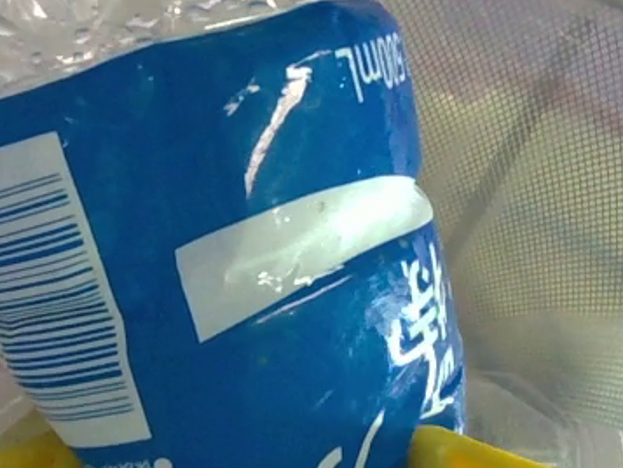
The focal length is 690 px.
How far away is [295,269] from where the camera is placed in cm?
7.2

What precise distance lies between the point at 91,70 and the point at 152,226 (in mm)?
16

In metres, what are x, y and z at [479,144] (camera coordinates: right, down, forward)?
(0.086, -0.047, 0.364)

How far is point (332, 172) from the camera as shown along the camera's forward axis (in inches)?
2.94

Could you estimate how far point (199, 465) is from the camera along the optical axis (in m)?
0.070

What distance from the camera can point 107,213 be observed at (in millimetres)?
63

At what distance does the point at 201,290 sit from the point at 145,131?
0.016 metres

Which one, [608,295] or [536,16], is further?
[608,295]

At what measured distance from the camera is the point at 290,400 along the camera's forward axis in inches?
2.82

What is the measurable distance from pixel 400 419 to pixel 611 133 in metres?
0.279

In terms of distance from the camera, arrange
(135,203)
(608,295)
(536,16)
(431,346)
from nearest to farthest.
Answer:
(135,203)
(431,346)
(536,16)
(608,295)

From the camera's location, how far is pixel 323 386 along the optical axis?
0.074 m

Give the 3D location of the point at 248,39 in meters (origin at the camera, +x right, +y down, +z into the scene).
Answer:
(-0.006, -0.020, 0.068)

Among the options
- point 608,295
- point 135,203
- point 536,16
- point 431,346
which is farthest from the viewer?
point 608,295

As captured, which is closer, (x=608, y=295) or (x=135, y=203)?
(x=135, y=203)

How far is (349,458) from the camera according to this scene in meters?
0.079

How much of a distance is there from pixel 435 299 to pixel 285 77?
3.5 cm

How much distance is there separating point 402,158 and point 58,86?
4.1 cm

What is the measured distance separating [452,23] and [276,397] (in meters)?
0.276

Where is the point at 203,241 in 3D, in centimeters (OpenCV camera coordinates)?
(-1.1, 0.1, 6.7)

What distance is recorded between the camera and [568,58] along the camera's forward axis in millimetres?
312

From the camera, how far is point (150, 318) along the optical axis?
0.219ft

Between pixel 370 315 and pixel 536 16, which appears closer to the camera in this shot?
pixel 370 315
